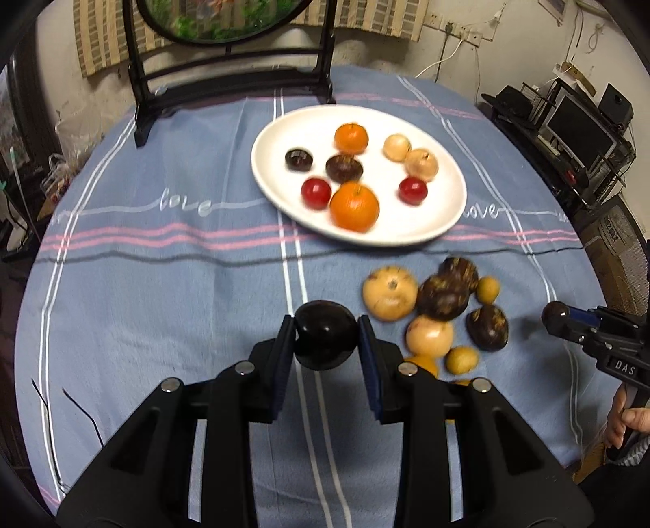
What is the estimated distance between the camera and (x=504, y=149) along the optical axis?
0.386 metres

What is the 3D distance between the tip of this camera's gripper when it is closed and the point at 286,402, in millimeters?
81

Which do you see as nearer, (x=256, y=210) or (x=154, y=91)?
(x=256, y=210)

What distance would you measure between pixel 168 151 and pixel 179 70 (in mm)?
167

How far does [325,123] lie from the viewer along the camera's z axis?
1.064 ft

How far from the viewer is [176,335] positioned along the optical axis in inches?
6.73

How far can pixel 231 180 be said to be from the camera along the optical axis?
26.7cm

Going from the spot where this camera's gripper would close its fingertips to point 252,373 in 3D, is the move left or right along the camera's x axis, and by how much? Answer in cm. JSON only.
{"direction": "left", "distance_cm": 2.3}

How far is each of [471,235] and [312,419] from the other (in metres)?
0.254

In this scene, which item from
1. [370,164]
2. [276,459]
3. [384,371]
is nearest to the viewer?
[384,371]

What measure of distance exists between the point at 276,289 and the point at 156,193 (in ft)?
0.635

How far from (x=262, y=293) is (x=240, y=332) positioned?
0.128 feet

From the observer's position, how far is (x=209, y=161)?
0.920ft

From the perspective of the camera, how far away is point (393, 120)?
32.9 centimetres

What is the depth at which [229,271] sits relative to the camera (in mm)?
210

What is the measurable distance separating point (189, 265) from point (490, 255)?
32.0 cm

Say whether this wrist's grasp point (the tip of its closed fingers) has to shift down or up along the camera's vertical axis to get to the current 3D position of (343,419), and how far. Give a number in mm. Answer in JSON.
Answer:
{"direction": "down", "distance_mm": 84}

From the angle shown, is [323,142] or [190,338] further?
[323,142]

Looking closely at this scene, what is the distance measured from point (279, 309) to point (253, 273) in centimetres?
4.0

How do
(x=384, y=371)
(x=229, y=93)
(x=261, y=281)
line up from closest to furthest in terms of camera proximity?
(x=384, y=371) < (x=261, y=281) < (x=229, y=93)

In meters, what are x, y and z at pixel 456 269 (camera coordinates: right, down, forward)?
(0.125, 0.012, 0.215)

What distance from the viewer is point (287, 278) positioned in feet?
0.705

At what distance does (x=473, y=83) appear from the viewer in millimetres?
906

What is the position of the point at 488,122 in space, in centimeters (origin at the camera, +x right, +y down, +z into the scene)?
(40.1, -33.2, 44.9)

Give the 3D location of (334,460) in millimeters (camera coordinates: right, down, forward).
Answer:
(7, 148, 137)

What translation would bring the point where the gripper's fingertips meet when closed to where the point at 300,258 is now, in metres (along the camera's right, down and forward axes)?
(-0.022, -0.034, 0.095)
